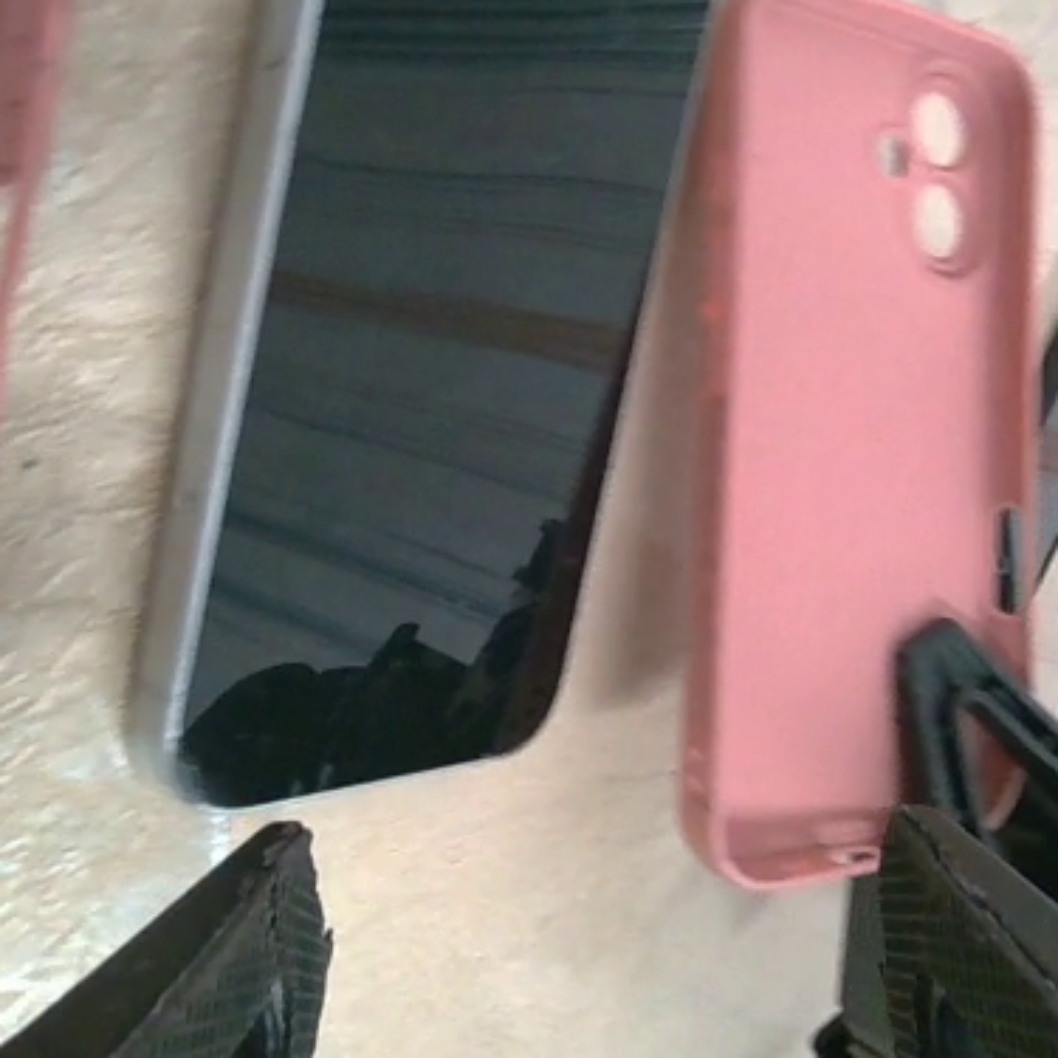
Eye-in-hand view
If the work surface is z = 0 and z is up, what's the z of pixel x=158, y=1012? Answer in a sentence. Pixel x=158, y=1012 is 0.048 m above the work surface.
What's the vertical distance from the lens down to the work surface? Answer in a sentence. The lens's height over the work surface is 0.100 m.
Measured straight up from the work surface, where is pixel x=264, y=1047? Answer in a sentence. Pixel x=264, y=1047 is 0.041 m above the work surface.
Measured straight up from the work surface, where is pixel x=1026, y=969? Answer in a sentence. Relative to the work surface, the height of pixel x=1026, y=969 is 0.090 m.
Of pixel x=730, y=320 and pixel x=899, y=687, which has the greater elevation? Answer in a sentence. The one that's higher is pixel x=899, y=687.
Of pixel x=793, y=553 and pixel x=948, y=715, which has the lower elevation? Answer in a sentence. The one that's lower is pixel x=793, y=553.
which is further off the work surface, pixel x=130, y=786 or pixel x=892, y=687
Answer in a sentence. The one that's higher is pixel x=892, y=687.
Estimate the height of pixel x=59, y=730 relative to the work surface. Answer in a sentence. Relative to the work surface, the height of pixel x=59, y=730 is 0.000 m.
